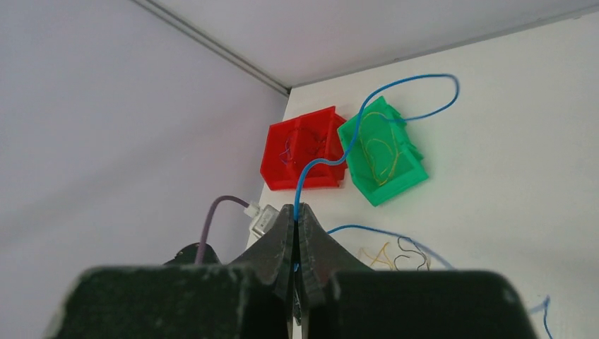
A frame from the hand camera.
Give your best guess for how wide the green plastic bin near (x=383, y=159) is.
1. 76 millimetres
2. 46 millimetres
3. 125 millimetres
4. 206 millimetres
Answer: 3
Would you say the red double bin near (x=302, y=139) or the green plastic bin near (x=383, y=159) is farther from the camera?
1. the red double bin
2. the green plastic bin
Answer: 1
